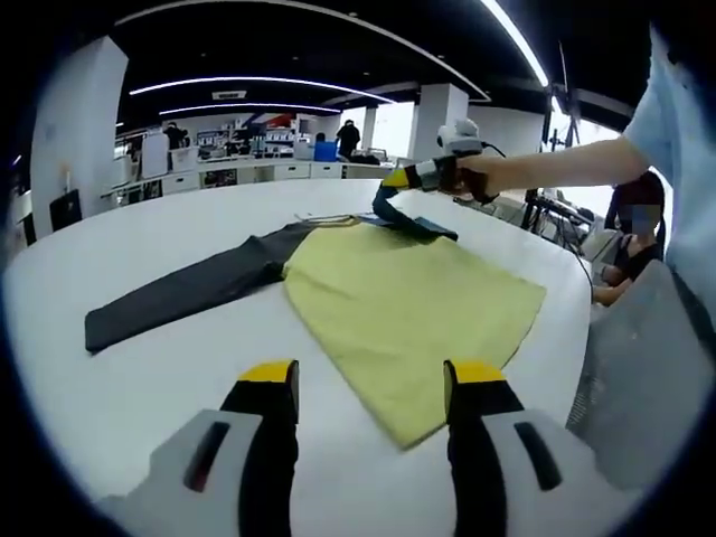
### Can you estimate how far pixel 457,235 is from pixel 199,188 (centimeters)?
226.7 centimeters

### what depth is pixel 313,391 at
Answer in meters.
0.164 meters

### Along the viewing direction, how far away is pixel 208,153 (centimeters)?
443.3 centimeters

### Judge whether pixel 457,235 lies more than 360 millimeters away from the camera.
yes

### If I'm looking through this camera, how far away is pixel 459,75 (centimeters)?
284.4 centimeters

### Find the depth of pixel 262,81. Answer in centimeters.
371.2 centimeters

